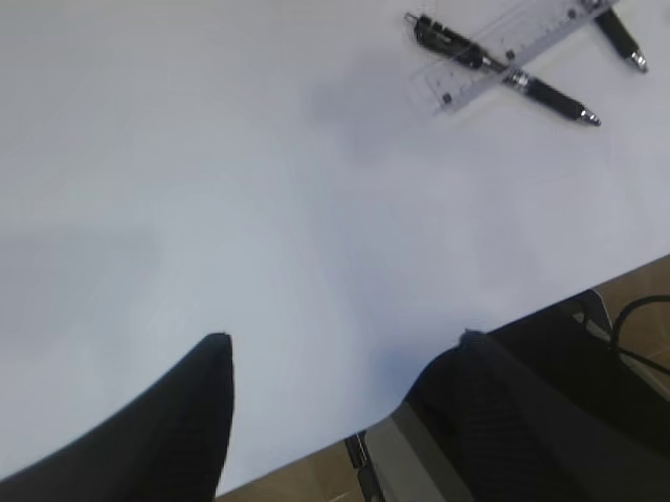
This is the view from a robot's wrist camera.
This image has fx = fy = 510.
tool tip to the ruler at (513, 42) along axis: 0.270 m
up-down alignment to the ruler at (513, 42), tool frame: 0.068 m up
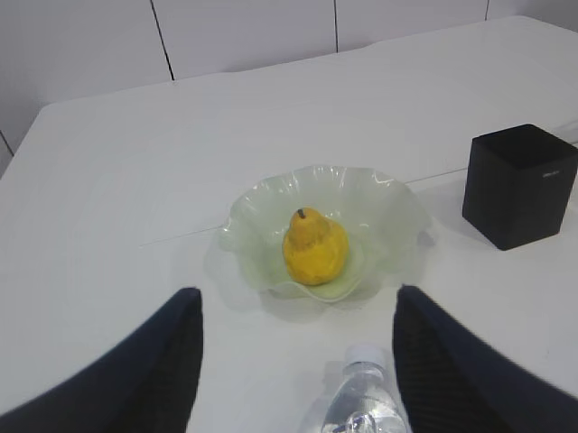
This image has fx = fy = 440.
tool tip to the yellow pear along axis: 0.285 m
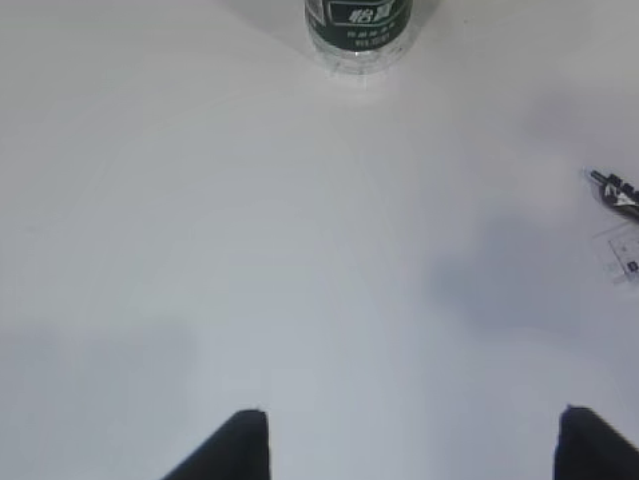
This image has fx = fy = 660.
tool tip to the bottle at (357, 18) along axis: 0.260 m
